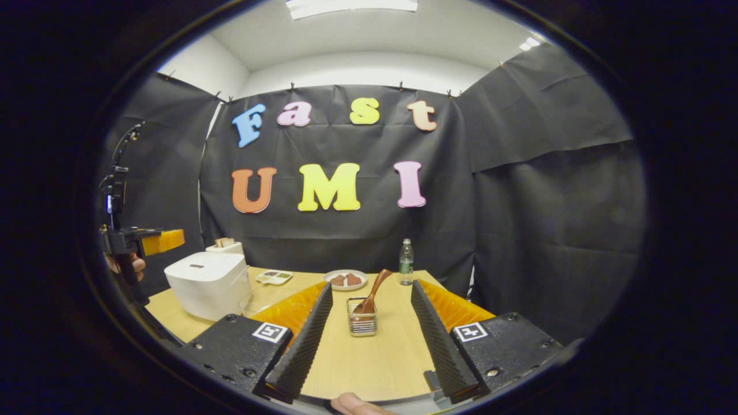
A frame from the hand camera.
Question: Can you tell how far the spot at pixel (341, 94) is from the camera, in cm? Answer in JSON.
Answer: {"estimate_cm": 103.8}

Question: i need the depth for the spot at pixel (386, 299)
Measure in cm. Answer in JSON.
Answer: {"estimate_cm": 61.9}

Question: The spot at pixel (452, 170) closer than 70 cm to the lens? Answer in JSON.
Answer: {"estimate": false}

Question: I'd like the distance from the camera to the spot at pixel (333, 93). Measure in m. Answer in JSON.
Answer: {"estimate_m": 1.021}

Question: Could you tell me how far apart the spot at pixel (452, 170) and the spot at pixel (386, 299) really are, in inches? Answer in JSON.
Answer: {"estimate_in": 35.9}

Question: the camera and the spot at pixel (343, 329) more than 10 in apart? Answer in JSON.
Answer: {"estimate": true}

